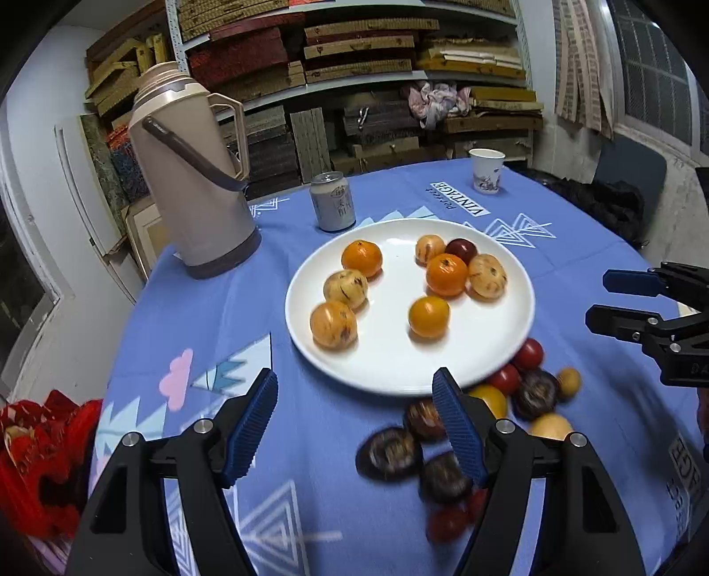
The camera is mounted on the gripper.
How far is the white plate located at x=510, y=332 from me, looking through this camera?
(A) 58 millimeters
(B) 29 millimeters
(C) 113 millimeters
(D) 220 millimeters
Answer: (D)
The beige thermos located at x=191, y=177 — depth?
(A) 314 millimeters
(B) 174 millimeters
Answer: (A)
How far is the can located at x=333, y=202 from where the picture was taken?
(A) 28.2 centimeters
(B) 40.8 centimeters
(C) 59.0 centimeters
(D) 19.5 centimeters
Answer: (B)
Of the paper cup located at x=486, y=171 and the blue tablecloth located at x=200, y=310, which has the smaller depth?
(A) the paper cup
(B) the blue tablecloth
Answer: (B)
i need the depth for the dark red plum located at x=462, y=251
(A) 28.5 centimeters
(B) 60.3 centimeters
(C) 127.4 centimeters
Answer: (A)
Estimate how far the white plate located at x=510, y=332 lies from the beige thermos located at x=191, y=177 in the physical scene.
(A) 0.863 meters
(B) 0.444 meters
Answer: (B)
